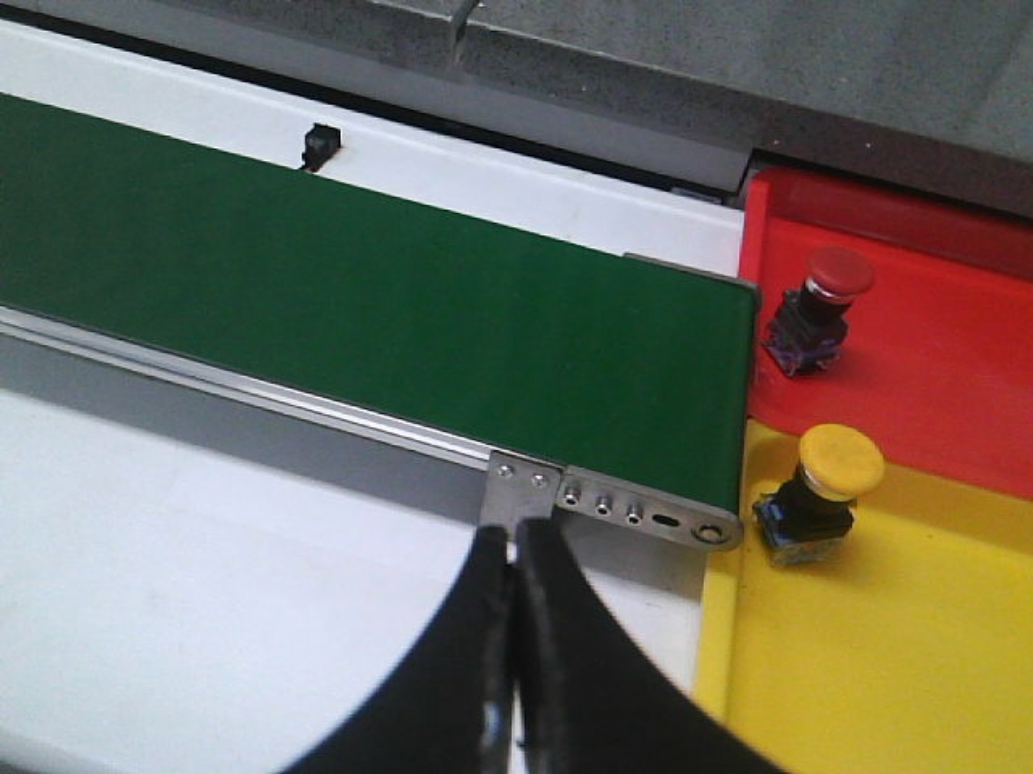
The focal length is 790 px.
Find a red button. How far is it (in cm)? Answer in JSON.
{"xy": [841, 270], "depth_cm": 44.0}
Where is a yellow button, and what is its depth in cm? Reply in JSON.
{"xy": [841, 460], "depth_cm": 35.3}
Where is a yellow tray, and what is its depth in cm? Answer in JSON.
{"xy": [880, 660], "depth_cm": 37.3}
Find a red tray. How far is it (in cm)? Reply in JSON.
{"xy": [930, 378], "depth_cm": 49.9}
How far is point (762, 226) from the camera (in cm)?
54.0
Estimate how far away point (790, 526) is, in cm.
38.2
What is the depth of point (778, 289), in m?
0.542
